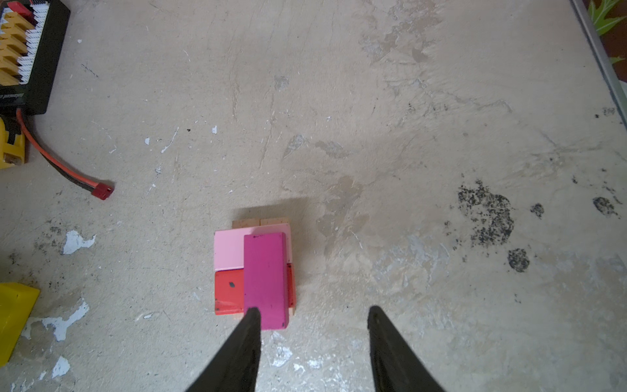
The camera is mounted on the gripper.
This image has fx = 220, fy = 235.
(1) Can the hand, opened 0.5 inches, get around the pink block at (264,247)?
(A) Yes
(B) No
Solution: B
